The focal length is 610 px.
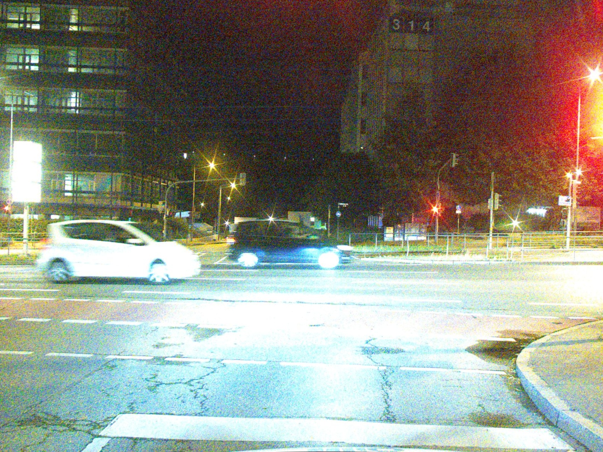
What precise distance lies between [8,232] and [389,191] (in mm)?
34242

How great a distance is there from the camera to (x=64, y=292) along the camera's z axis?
538 inches

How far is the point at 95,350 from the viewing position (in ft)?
24.3

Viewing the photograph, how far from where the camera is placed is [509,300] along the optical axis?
13348mm

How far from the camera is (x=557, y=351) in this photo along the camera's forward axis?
775 cm

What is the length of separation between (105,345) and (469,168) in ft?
158

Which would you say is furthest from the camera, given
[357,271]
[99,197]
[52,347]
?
[99,197]

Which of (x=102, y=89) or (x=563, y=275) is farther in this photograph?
(x=102, y=89)

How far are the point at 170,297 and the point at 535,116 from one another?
44314 mm

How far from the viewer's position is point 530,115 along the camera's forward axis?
5188 cm

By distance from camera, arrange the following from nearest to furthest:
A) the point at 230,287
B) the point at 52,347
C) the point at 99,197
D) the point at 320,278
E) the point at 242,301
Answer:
the point at 52,347
the point at 242,301
the point at 230,287
the point at 320,278
the point at 99,197

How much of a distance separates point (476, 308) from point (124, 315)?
6750 mm

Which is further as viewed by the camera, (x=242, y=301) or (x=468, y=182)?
(x=468, y=182)

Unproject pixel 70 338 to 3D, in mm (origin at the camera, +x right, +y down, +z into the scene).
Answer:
(-3063, 1420, 8206)

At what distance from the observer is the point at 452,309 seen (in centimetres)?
1179

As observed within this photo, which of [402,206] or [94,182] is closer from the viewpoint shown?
[402,206]

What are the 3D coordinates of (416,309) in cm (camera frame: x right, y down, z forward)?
(224, 156, 1176)

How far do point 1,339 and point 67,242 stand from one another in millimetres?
7944

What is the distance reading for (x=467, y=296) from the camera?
14.0m

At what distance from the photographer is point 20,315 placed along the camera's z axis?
10.1 m

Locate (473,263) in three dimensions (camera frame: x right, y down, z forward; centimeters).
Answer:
(650, 136, 2277)

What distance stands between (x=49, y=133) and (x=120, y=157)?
23.1ft

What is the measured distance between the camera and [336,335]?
28.8 feet
